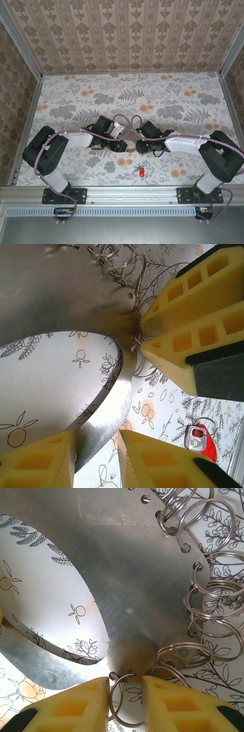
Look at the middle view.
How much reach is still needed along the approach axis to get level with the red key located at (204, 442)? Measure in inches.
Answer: About 2.2 inches along the axis.
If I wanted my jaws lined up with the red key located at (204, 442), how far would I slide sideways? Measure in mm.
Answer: Something like 96 millimetres to the right.
